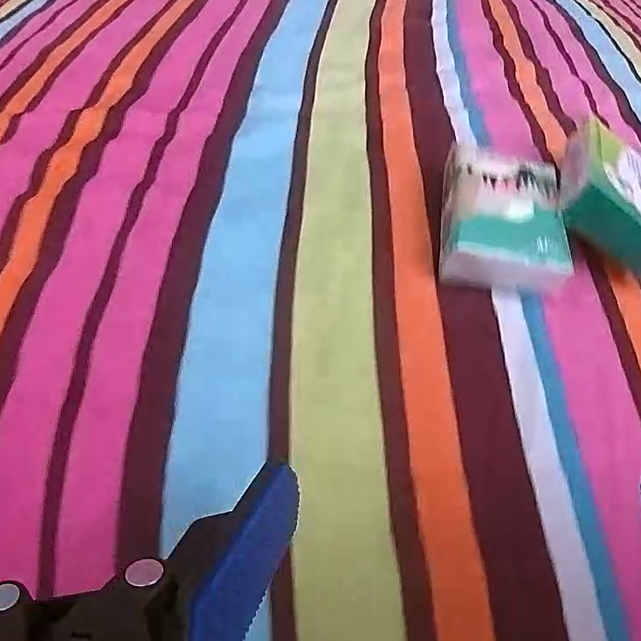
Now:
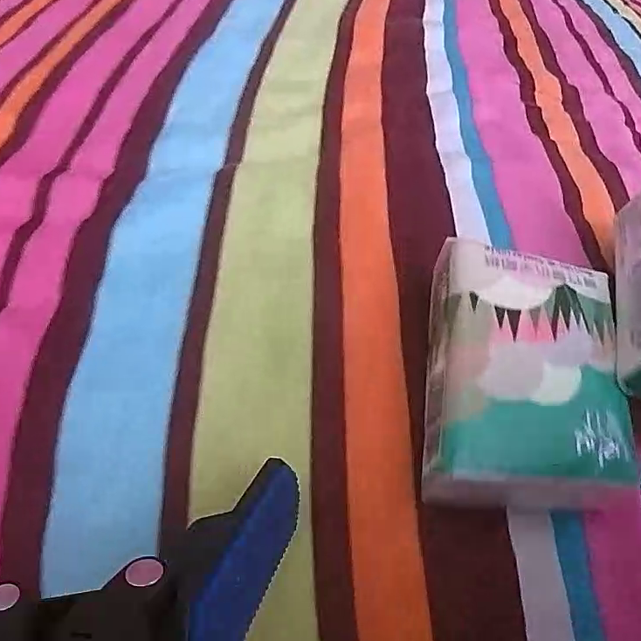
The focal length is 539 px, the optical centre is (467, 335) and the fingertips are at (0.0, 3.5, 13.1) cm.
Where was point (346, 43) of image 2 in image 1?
[376, 36]
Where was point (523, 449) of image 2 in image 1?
[498, 244]
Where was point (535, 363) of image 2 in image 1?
[505, 199]
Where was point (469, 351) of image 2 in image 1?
[466, 189]
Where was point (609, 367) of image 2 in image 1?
[552, 208]
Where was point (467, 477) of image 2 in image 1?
[463, 252]
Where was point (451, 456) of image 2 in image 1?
[457, 237]
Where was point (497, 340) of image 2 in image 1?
[482, 185]
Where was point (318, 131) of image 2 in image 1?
[363, 92]
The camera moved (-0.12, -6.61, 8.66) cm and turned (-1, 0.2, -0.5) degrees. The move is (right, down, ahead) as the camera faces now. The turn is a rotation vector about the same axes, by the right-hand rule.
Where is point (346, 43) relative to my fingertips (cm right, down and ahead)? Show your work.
Match in image 1: (376, 36)
Lens distortion: large, but it has little effect on this depth
With the camera's turn undone = (376, 36) rotated by (1, -0.2, 0.5) degrees = (376, 23)
Disparity in x = 376 − 346 = 30 px
Pixels from centre = 376 − 467 = -91 px
Depth = (focal length × move right − pixels from centre × move ahead) ÷ disparity = (539 × (-0.12) − (-91) × 8.66) ÷ 30 = (-64.68 − (-788.06)) ÷ 30 = 723.38 ÷ 30 = 24.1 cm
Right of the camera ≈ -6.2 cm
Down from the camera ≈ -14.9 cm
Offset = (right, down, depth) − fingertips = (-6.2, -14.9, 24.1) − (0.0, 3.5, 13.1) = (-6.2, -18.4, 11.0) cm
Between the fingers? no
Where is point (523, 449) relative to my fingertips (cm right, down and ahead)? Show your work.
Match in image 1: (498, 244)
Lens distortion: small
With the camera's turn undone = (498, 244) rotated by (1, -0.2, 0.5) degrees = (497, 235)
Disparity in y = 235 − 449 = -214 px
Pixels from centre = 235 − 335 = -100 px
Depth = (focal length × move down − pixels from centre × move ahead) ÷ disparity = (539 × (-6.61) − (-100) × 8.66) ÷ (-214) = (-3562.79 − (-866)) ÷ (-214) = -2696.79 ÷ (-214) = 12.6 cm
Right of the camera = (x − centre x) × depth ÷ focal length = (523 − 467) × 12.6 ÷ 539 = 1.3 cm
Down from the camera = (y − centre y) × depth ÷ focal length = (449 − 335) × 12.6 ÷ 539 = 2.7 cm
Offset = (right, down, depth) − fingertips = (1.3, 2.7, 12.6) − (0.0, 3.5, 13.1) = (1.3, -0.8, -0.5) cm
Between the fingers? yes
